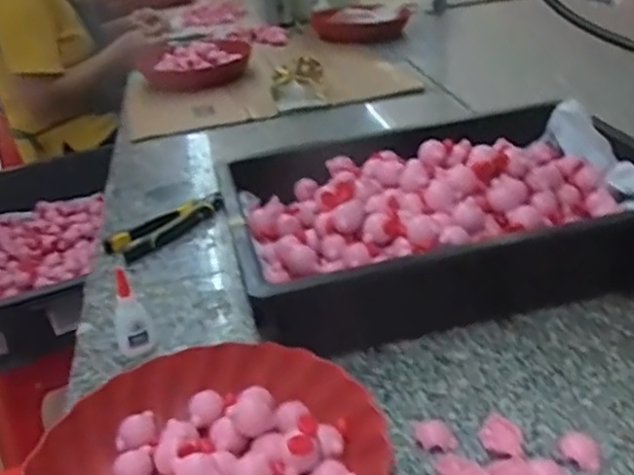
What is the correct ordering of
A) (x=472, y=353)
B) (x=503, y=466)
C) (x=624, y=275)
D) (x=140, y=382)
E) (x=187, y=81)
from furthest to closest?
(x=187, y=81) > (x=624, y=275) > (x=472, y=353) > (x=140, y=382) > (x=503, y=466)

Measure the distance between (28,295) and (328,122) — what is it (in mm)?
561

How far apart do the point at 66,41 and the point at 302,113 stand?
585 mm

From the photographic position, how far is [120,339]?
0.62 meters

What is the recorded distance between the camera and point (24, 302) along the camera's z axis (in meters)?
0.95

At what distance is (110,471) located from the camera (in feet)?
1.64

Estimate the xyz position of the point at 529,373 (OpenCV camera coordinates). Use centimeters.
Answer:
(17.5, 11.2, 56.8)

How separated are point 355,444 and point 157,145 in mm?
740

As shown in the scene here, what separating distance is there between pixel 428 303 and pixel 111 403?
0.28 m

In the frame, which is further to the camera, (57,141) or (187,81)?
(57,141)

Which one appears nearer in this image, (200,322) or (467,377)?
(467,377)

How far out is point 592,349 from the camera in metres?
0.58

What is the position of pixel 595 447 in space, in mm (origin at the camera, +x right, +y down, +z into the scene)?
(195, 147, 484)

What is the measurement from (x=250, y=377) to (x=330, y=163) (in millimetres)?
306

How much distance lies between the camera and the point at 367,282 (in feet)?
1.88

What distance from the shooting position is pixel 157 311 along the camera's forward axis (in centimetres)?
71.2

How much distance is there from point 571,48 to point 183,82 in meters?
0.70

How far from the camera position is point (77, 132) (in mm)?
1485

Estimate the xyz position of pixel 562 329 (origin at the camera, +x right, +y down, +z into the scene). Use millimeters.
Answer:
(216, 81, 609)

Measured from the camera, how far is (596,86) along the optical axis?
3.758ft

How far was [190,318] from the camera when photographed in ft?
2.23

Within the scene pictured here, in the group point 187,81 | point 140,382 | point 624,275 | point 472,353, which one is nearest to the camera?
point 140,382
